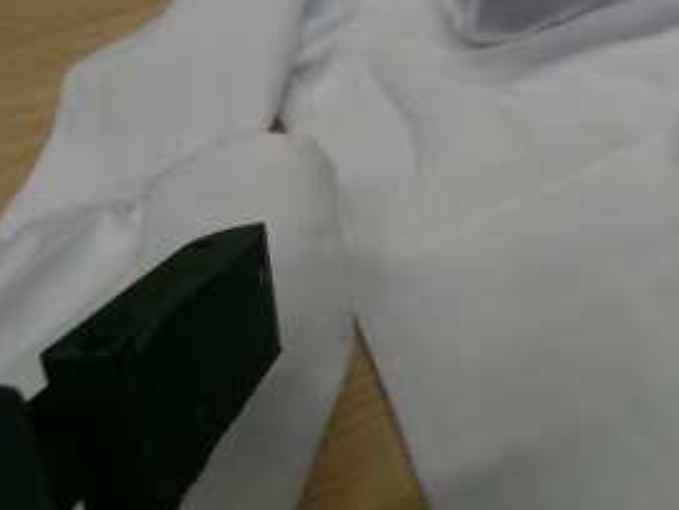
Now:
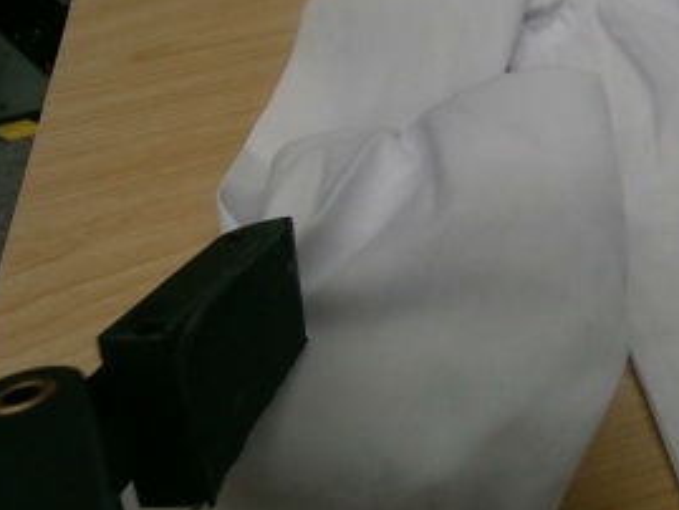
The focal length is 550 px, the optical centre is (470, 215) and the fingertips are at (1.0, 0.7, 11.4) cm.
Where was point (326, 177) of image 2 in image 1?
[34, 259]
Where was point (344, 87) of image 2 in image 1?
[110, 157]
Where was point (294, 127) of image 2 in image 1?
[51, 206]
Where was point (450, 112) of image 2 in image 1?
[167, 182]
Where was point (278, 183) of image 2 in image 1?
out of view
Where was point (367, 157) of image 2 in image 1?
[78, 235]
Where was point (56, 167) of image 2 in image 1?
out of view
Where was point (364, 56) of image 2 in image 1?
[128, 126]
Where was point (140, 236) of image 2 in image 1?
out of view
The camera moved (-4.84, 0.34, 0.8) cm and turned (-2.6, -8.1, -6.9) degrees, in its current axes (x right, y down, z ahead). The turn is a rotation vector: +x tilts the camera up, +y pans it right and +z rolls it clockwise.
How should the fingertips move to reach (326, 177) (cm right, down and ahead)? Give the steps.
Same point in image 1: (34, 259)
Lens distortion: small
Corrected for the turn = (34, 259) rotated by (2.6, 8.1, 6.9) degrees = (148, 188)
Disparity in x = 148 - 326 = -178 px
Pixels from centre = 148 - 470 = -322 px
Depth = (focal length · move right - pixels from centre · move ahead) / disparity = (550 · (-4.84) - (-322) · 0.8) / (-178) = (-2662 - (-257.6)) / (-178) = -2404.4 / (-178) = 13.5 cm
Right of the camera = (x - centre x) · depth / focal length = (326 - 470) · 13.5 / 550 = -3.5 cm
Down from the camera = (y - centre y) · depth / focal length = (177 - 215) · 13.5 / 550 = -0.9 cm
From the fingertips = (right, down, depth) - fingertips = (-3.5, -0.9, 13.5) - (1.0, 0.7, 11.4) = (-4.5, -1.6, 2.1) cm
Between the fingers? no
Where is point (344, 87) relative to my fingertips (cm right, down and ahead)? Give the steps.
Same point in image 1: (110, 157)
Lens distortion: small
Corrected for the turn = (110, 157) rotated by (2.6, 8.1, 6.9) degrees = (220, 101)
Disparity in x = 220 - 344 = -124 px
Pixels from centre = 220 - 470 = -250 px
Depth = (focal length · move right - pixels from centre · move ahead) / disparity = (550 · (-4.84) - (-250) · 0.8) / (-124) = (-2662 - (-200)) / (-124) = -2462 / (-124) = 19.9 cm
Right of the camera = (x - centre x) · depth / focal length = (344 - 470) · 19.9 / 550 = -4.6 cm
Down from the camera = (y - centre y) · depth / focal length = (87 - 215) · 19.9 / 550 = -4.6 cm
From the fingertips = (right, down, depth) - fingertips = (-4.6, -4.6, 19.9) - (1.0, 0.7, 11.4) = (-5.6, -5.3, 8.5) cm
Between the fingers? no
